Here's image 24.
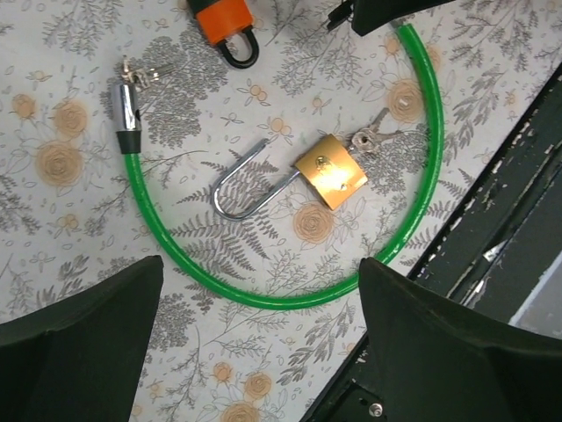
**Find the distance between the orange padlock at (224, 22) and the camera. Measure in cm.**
About 31.4 cm from the camera.

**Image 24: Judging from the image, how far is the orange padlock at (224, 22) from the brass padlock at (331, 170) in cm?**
I get 15.7 cm.

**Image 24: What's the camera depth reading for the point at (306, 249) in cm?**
I'd estimate 37.0 cm.

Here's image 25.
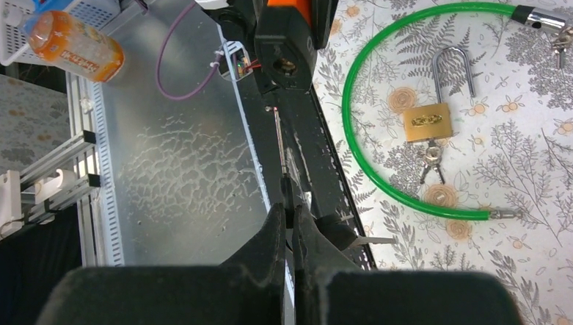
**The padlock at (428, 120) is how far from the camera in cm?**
Roughly 41.5 cm.

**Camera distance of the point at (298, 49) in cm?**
Roughly 13.6 cm.

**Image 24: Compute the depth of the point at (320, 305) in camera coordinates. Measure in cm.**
About 37.0 cm from the camera.

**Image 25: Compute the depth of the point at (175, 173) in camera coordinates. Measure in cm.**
Around 60.6 cm.

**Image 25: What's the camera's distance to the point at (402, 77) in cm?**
Roughly 45.5 cm.

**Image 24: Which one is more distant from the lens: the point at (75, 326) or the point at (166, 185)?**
The point at (166, 185).

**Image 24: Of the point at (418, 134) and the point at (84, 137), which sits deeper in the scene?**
The point at (418, 134) lies farther out.

